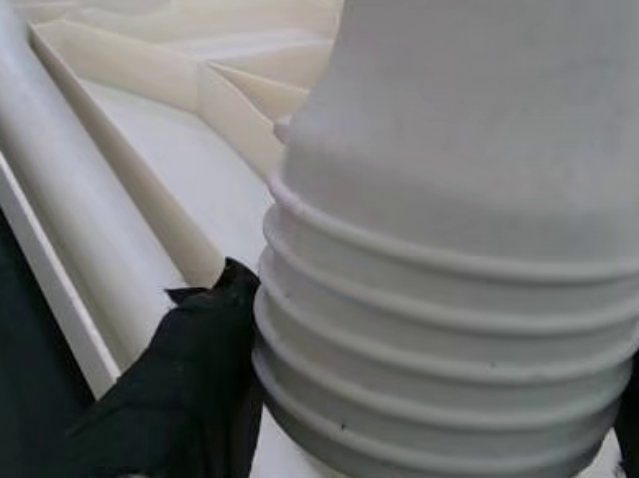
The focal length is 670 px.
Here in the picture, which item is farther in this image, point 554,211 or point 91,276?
point 91,276

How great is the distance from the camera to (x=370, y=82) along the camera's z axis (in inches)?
2.82

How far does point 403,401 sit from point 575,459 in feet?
0.074

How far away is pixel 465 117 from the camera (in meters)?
0.067

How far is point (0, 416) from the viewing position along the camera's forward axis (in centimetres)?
21.5

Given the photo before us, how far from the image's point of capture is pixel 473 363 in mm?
68

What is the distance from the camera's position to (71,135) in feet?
1.031

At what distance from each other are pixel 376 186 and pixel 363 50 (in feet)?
0.050

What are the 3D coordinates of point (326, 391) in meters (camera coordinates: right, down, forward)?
(0.001, 0.017, 0.075)

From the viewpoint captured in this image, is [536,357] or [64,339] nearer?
[536,357]

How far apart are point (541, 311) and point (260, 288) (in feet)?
0.112

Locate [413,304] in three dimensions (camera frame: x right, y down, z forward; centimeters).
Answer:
(1.0, 0.7, 6.8)

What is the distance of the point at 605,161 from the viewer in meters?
0.067

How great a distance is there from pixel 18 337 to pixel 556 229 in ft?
0.723

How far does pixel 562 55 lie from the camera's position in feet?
0.213

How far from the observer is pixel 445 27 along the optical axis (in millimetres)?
66

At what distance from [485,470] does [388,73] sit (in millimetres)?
44

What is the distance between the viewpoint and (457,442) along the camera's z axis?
0.233ft

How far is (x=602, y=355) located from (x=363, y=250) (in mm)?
29

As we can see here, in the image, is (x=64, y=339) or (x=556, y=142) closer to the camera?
(x=556, y=142)

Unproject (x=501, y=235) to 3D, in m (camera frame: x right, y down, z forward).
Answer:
(0.018, 0.000, 0.066)
